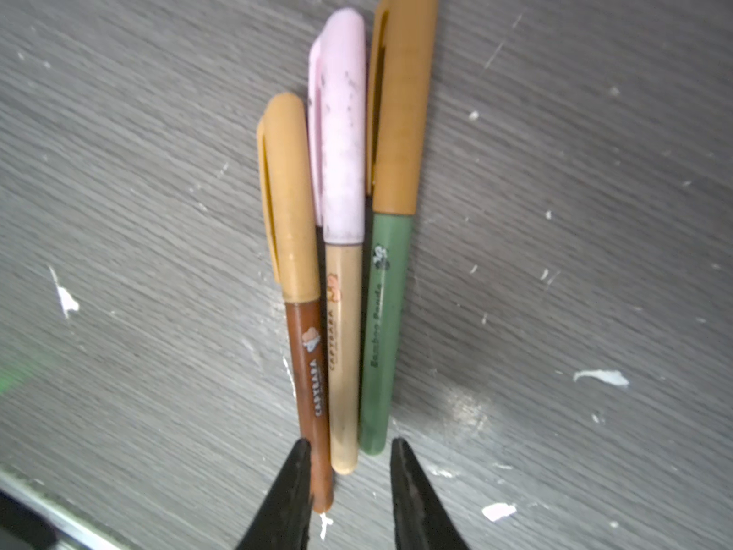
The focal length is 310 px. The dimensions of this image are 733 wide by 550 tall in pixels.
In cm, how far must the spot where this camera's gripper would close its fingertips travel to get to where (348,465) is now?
2.0

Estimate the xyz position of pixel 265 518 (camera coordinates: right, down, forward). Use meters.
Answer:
(-0.021, 0.047, 0.063)

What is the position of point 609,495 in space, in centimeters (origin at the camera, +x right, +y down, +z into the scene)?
(8.4, 7.1, 10.8)

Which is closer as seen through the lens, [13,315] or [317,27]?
[317,27]

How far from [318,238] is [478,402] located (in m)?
0.076

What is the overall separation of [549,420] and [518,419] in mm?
10

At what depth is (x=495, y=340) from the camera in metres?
0.103

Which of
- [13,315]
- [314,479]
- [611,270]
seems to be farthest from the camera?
[13,315]

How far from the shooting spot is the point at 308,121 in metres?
0.096

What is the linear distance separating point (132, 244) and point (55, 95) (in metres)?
0.054

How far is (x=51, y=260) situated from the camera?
0.394ft

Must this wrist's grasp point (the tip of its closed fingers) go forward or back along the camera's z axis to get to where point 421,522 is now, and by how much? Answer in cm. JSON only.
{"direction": "back", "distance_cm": 3.0}

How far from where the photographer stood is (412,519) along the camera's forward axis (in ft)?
0.221

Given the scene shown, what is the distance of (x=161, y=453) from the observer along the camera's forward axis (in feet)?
0.434

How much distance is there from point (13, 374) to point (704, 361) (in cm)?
26.7

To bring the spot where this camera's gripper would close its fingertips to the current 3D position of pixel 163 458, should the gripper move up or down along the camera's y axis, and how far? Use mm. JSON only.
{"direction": "down", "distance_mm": 24}

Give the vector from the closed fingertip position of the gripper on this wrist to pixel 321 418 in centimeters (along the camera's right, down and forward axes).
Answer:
(-1.4, -0.5, 1.2)

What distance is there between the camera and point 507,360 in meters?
0.104

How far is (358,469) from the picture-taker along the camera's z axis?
12.0 cm

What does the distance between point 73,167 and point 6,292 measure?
65mm

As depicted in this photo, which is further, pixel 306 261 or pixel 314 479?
pixel 306 261

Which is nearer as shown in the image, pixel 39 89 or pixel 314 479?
pixel 314 479

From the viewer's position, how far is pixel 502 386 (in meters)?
0.106

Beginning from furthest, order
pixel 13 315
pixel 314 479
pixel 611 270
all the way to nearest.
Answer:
pixel 13 315 → pixel 611 270 → pixel 314 479

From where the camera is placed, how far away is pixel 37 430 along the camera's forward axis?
14.0 centimetres

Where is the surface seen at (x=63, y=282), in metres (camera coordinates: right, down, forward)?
(-0.123, 0.003, 0.121)

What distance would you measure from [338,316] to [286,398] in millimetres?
45
